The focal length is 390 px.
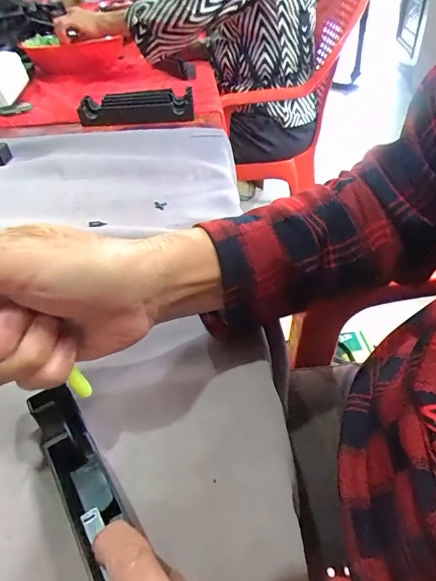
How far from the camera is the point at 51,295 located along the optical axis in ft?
0.598

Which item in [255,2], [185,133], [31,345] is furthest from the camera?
[255,2]

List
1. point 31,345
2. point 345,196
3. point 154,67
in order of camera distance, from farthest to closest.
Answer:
point 154,67, point 345,196, point 31,345

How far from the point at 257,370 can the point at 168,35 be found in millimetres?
769

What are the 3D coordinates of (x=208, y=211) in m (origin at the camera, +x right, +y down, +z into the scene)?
(-0.011, -0.091, 0.454)

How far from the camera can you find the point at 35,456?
0.235 meters

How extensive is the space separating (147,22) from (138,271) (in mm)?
784

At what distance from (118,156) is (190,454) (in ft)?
1.396

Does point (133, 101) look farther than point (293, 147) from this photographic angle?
No

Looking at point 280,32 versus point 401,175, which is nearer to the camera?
point 401,175

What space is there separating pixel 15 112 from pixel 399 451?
809 mm

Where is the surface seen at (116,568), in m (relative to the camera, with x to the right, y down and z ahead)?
(-0.041, 0.112, 0.159)

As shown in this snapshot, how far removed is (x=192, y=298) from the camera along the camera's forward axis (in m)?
0.236

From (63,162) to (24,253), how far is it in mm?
413

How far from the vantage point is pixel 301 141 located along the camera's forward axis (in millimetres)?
1019

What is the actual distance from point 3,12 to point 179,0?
24.57 inches

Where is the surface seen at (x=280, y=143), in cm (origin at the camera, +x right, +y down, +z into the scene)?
(15.6, -36.5, 98.2)

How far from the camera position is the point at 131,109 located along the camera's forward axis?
2.180ft

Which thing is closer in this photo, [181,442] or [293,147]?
[181,442]

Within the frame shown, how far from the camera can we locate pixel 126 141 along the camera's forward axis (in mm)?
586

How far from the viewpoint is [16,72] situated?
835 millimetres

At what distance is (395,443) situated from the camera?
254 mm

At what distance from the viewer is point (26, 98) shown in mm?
793
